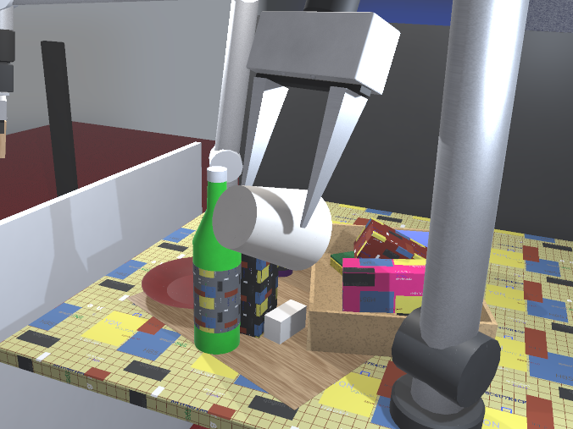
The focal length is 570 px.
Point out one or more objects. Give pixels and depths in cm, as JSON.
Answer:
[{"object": "block", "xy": [285, 321], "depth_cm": 94.6}, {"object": "box", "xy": [382, 284], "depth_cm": 97.0}, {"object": "cup", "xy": [271, 225], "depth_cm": 44.3}]

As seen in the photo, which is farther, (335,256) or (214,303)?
(335,256)

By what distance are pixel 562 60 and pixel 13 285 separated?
51.40 inches

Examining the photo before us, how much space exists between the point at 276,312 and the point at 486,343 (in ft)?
1.209

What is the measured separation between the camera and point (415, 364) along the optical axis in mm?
742

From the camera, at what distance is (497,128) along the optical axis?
606 mm

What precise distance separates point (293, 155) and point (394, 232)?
0.613 m

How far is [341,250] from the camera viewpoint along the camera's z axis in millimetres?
1298

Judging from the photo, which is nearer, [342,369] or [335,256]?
[342,369]

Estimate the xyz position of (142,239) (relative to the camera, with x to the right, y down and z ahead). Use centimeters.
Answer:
(-39.1, 6.9, 154.6)

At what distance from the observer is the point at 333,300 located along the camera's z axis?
3.591 ft

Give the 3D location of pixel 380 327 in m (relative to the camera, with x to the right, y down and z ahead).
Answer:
(0.151, 0.183, 0.914)

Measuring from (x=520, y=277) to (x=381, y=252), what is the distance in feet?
1.273

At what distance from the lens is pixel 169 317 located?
1015 mm

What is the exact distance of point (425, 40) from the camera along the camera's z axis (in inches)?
56.00

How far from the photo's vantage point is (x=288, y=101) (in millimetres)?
1601

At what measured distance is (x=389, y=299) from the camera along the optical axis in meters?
0.977

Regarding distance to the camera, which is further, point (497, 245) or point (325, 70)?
point (497, 245)
